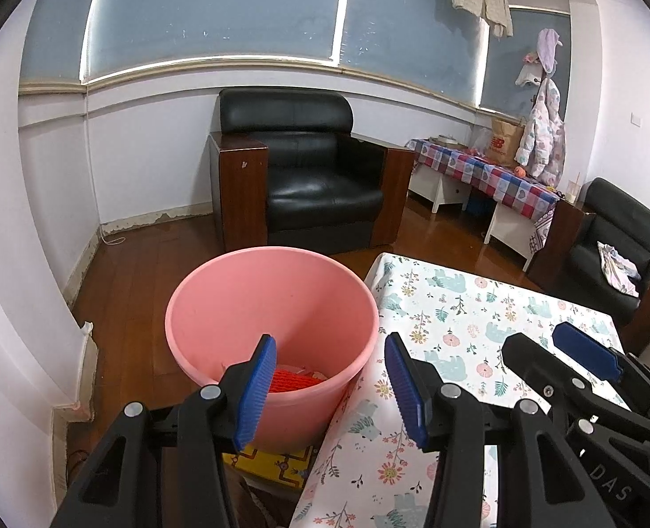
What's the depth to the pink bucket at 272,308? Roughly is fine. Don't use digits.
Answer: forty centimetres
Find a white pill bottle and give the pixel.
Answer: no white pill bottle in view
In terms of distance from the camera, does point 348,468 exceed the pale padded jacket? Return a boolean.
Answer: false
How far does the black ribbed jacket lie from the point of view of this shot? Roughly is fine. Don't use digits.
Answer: black ribbed jacket not found
